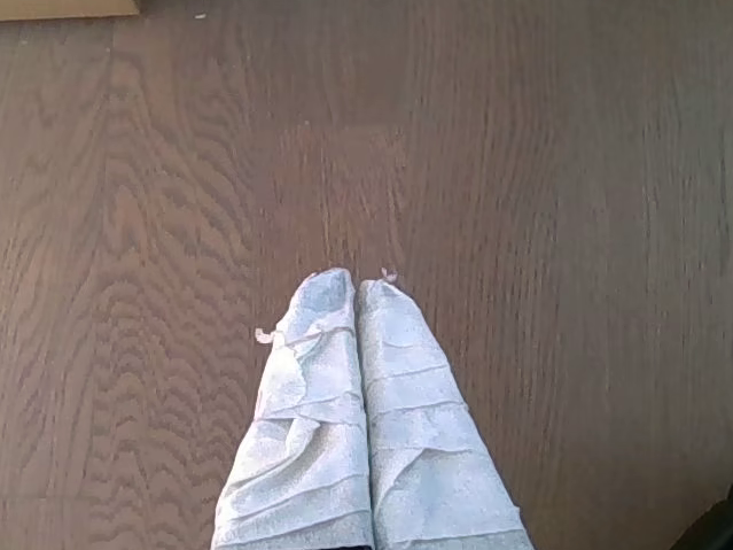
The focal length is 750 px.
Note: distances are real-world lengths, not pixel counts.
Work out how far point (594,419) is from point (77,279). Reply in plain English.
0.473 m
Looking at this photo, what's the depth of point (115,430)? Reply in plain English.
Close to 0.625 m.
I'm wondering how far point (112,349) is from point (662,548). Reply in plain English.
roughly 0.504 m
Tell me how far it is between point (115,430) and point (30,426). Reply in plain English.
I get 0.077 m.
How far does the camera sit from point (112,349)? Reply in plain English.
I'd estimate 0.639 m.
